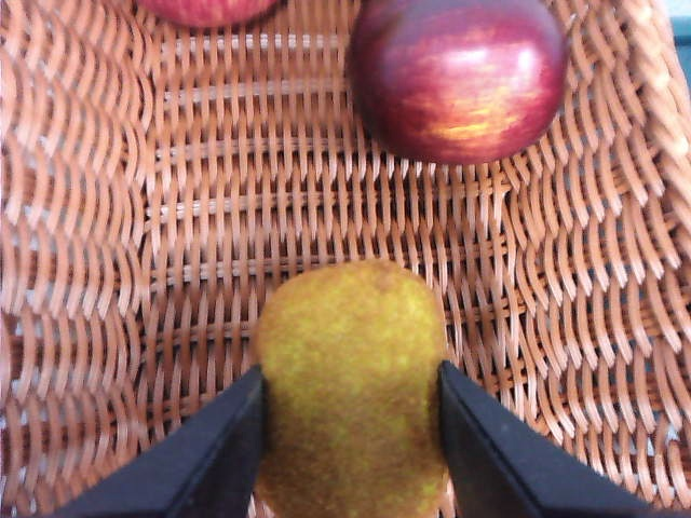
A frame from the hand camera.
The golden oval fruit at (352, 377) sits 11 cm from the camera.
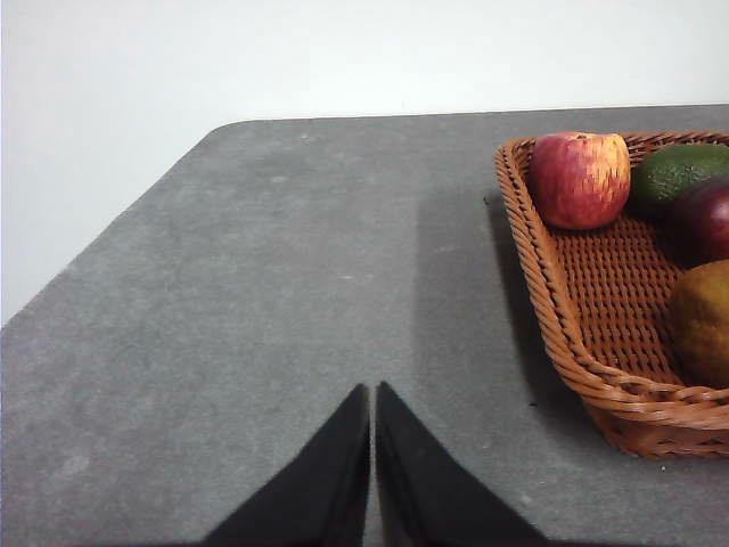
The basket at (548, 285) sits 25 cm from the camera.
